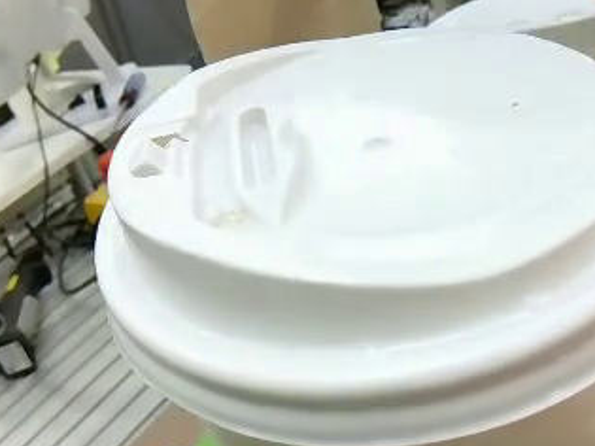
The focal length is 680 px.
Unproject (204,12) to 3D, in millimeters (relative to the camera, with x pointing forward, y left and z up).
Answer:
(136, 20, 43)

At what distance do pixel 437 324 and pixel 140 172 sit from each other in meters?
0.044

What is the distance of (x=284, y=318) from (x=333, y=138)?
0.028 meters

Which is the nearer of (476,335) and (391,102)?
(476,335)

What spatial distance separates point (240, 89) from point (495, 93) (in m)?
0.038

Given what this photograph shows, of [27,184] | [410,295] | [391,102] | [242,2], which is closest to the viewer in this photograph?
[410,295]

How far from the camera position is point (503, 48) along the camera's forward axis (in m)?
0.101

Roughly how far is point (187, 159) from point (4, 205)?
79.5cm

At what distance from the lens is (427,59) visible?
0.337 ft

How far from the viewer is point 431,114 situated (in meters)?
0.089

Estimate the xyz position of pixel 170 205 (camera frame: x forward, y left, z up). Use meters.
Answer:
(0.081, 0.015, 0.002)

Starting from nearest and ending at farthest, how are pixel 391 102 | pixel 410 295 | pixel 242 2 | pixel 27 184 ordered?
pixel 410 295 < pixel 391 102 < pixel 242 2 < pixel 27 184

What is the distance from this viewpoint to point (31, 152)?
0.897m

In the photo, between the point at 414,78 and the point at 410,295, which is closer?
the point at 410,295

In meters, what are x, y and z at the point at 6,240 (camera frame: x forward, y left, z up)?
(0.827, 0.371, -0.024)

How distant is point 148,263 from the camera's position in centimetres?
8.1

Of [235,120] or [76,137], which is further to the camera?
[76,137]

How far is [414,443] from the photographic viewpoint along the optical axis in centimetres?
6.8

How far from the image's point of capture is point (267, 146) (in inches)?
3.50

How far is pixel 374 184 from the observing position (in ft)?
0.259

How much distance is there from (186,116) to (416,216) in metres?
0.042

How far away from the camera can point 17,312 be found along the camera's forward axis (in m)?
0.691
